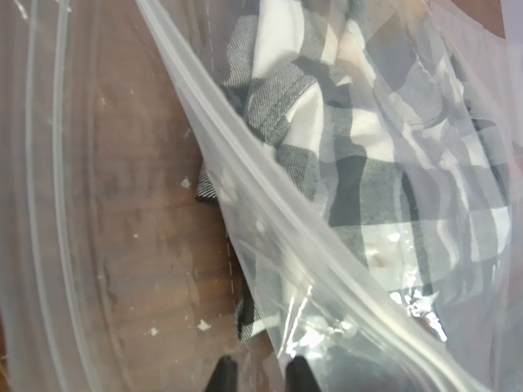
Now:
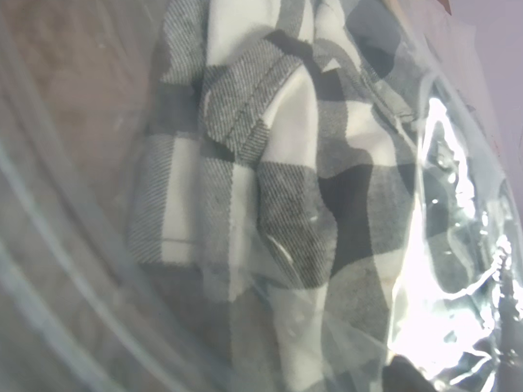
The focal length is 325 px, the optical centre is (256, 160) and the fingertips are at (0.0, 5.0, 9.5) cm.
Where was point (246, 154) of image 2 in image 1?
[272, 137]
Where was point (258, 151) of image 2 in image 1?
[280, 137]
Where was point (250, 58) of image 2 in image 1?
[281, 75]
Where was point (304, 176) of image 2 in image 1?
[308, 156]
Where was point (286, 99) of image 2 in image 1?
[302, 104]
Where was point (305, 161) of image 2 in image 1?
[310, 147]
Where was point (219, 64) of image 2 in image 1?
[259, 77]
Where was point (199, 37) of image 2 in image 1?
[248, 60]
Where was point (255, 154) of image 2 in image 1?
[278, 138]
